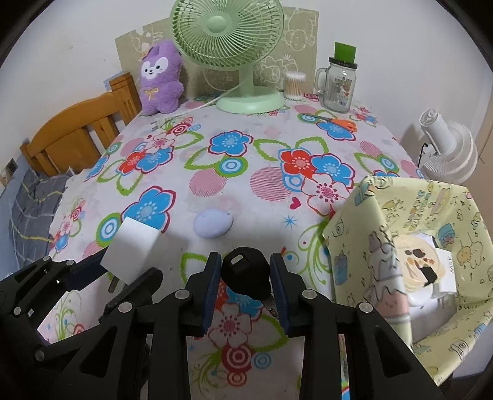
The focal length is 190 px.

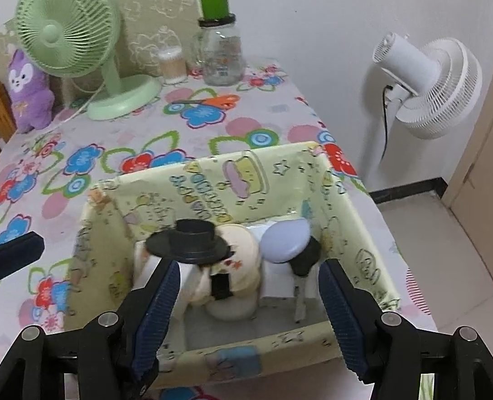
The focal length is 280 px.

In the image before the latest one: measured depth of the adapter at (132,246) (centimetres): 11.6
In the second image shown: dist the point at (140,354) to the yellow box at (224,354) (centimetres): 6.5
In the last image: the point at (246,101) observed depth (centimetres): 46.7
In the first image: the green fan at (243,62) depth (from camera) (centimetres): 27.6
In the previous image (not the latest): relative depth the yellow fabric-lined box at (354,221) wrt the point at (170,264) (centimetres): -6.5
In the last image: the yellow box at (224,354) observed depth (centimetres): 12.1
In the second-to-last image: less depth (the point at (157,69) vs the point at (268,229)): point at (268,229)
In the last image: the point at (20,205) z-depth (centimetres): 34.6
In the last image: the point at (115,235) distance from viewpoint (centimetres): 22.0
